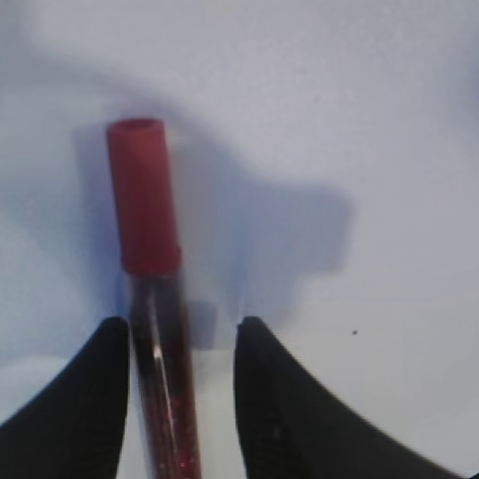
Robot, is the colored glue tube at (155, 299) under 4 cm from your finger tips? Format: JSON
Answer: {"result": true}
